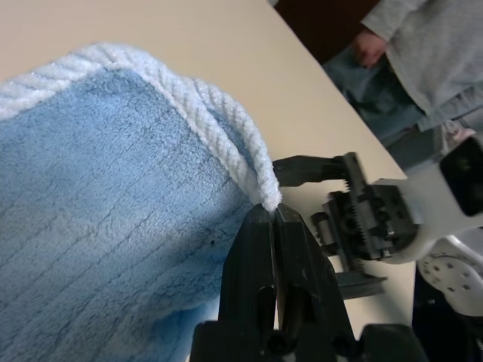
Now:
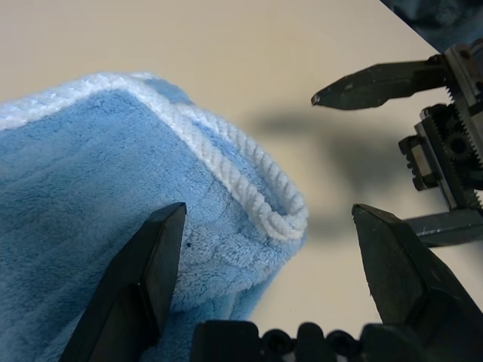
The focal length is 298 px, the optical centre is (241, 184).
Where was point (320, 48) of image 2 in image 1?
[273, 115]
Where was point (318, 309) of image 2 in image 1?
hidden
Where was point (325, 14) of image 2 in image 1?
[282, 87]
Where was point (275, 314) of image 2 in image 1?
hidden
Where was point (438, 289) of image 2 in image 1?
on the gripper
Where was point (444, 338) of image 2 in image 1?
on the gripper
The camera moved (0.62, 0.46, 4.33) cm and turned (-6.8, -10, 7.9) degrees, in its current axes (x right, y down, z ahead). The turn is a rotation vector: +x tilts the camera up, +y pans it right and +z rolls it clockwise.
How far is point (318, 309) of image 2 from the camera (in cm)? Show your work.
Same point in image 1: hidden, so can't triangulate
Estimated depth ≈ 19.2 cm
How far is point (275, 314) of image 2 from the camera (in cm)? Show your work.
Same point in image 1: hidden, so can't triangulate
Estimated depth ≈ 17.8 cm
